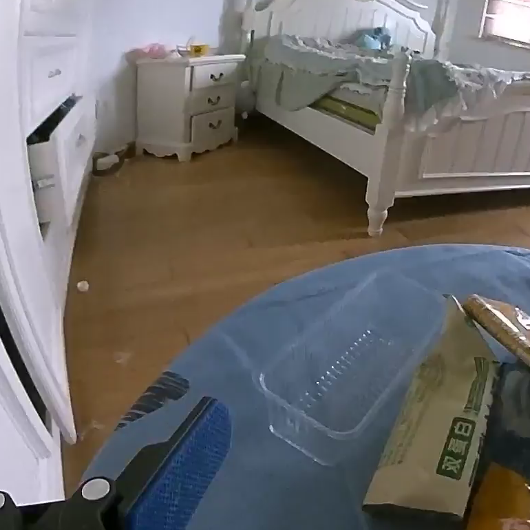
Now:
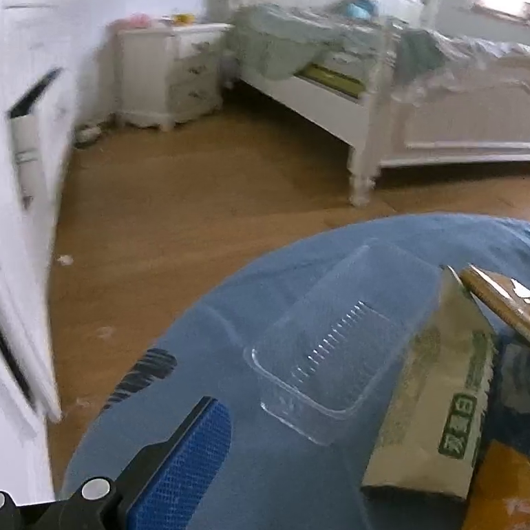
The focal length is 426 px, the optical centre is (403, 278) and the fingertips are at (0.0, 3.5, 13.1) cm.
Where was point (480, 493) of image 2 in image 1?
[477, 513]
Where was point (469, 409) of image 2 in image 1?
[468, 433]
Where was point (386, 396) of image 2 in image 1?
[390, 420]
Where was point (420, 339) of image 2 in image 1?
[425, 366]
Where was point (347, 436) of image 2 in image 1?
[351, 456]
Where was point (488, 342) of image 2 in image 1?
[489, 368]
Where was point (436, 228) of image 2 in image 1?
[446, 257]
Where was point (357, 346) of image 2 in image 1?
[364, 371]
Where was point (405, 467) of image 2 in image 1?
[405, 487]
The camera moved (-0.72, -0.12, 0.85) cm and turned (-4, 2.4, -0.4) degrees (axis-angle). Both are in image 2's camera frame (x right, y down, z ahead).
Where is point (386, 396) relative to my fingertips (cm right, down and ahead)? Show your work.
In image 1: (390, 420)
Lens distortion: small
Without the rotation = (390, 420) rotated by (4, -2.4, 0.4) degrees = (372, 388)
Parallax in x = 372 - 386 = -14 px
Pixels from centre = 372 - 403 = -31 px
Depth = (focal length * move right - pixels from centre * move ahead) / parallax = (426 * (-0.72) - (-31) * 0.85) / (-14) = (-306.72 - (-26.35)) / (-14) = -280.37 / (-14) = 20.0 cm
Right of the camera = (x - centre x) * depth / focal length = (386 - 403) * 20.0 / 426 = -0.8 cm
Down from the camera = (y - centre y) * depth / focal length = (396 - 278) * 20.0 / 426 = 5.5 cm
Offset = (right, down, depth) - fingertips = (-0.8, 5.5, 20.0) - (0.0, 3.5, 13.1) = (-0.8, 2.0, 6.9) cm
Would closing now pinch that exact spot? no
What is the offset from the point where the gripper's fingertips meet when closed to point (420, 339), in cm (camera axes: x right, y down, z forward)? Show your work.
In image 1: (425, 366)
Lens distortion: too large to triangulate
Depth ≈ 22.5 cm
Right of the camera = (x - centre x) * depth / focal length = (420 - 403) * 22.5 / 426 = 0.9 cm
Down from the camera = (y - centre y) * depth / focal length = (339 - 278) * 22.5 / 426 = 3.2 cm
Offset = (right, down, depth) - fingertips = (0.9, 3.2, 22.5) - (0.0, 3.5, 13.1) = (0.9, -0.3, 9.4) cm
Would closing now pinch that exact spot? no
